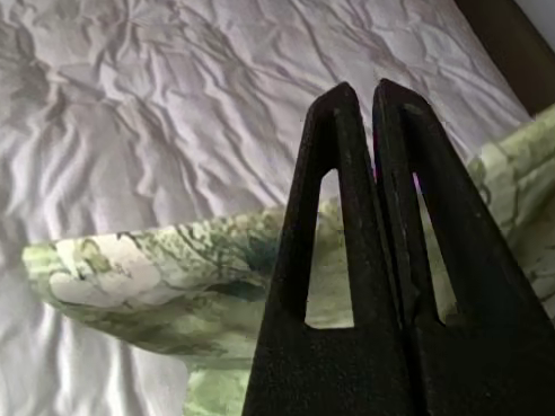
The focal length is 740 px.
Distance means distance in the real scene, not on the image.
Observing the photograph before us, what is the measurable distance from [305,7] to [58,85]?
0.391 meters

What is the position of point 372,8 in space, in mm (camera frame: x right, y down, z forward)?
(143, -302, 1073)

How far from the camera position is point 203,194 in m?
0.778

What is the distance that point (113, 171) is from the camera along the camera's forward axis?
2.461 feet

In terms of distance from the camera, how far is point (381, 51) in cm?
102.0

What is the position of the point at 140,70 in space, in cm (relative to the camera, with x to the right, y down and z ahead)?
(-16.2, -16.3, 84.9)

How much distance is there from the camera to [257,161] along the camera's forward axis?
0.827 meters

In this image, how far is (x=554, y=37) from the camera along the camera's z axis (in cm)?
169.5

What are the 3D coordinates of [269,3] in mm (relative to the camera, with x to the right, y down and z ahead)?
(-13, -287, 998)

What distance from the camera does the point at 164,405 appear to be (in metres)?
0.635

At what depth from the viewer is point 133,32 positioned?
2.900 ft

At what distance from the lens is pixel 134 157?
0.771 meters

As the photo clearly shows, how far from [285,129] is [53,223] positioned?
0.301 metres

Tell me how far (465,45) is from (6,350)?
806 millimetres

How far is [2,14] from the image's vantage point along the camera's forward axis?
0.827 m

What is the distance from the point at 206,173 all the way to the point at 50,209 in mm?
173

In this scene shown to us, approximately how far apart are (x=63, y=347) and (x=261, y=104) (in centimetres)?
38.2
